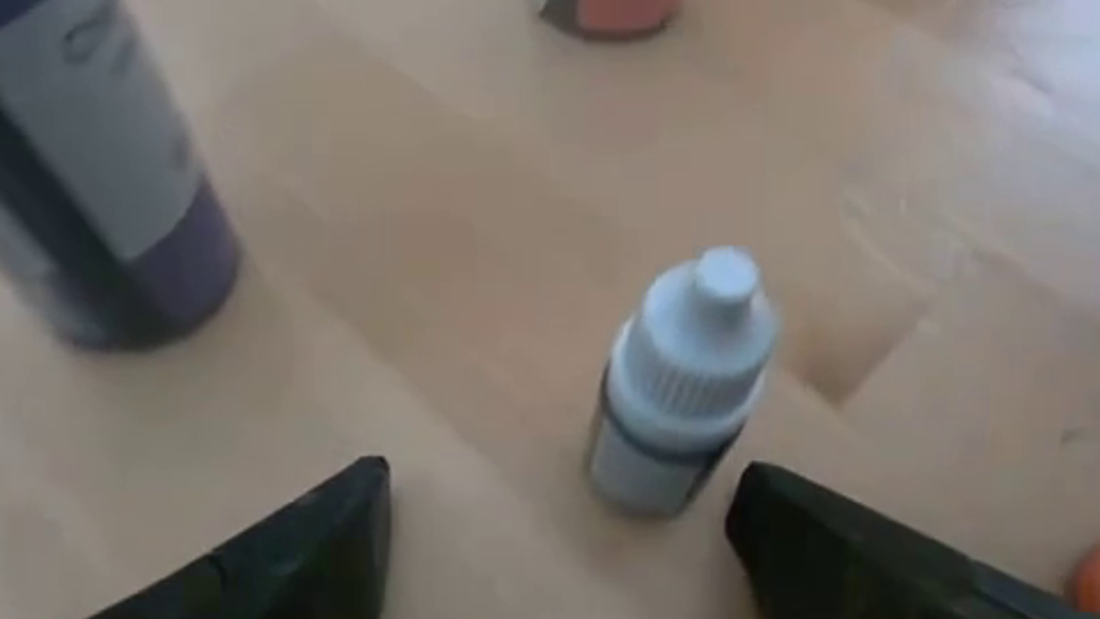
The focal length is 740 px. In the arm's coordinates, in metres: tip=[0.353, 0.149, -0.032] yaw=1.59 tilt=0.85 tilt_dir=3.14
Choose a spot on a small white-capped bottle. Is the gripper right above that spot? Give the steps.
Small white-capped bottle: pixel (679, 388)
Spot straight below the gripper: (582, 489)
Offset right in the image ≈ 0.003 m
Offset up in the image ≈ -0.005 m, ignoring height (the point only appears above the landing spot because of the viewpoint)
Image right, in the arm's axes = (cos(yaw), sin(yaw)) = (cos(1.59), sin(1.59)) = (-0.019, 1.000)
Image up, in the arm's axes = (-sin(yaw), cos(yaw)) = (-1.000, -0.019)
Move = offset right × image right + offset up × image up = 0.003 × (-0.019, 1.000) + (-0.005) × (-1.000, -0.019) = (0.005, 0.003) m
New position = tip + move = (0.353, 0.149) + (0.005, 0.003) = (0.358, 0.152) m
Distance to move = √(0.005² + 0.003²) = 0.006 m
Lined up (within 0.02 m)? 0.006 < 0.02, so yes
